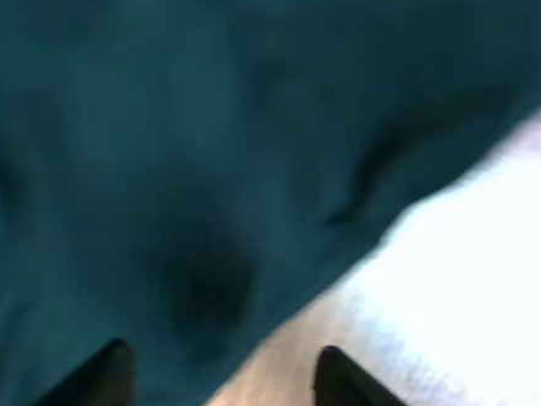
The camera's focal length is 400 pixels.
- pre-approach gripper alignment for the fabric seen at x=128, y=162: 0.036m to the left, 0.026m up
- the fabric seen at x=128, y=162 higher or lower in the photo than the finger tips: higher
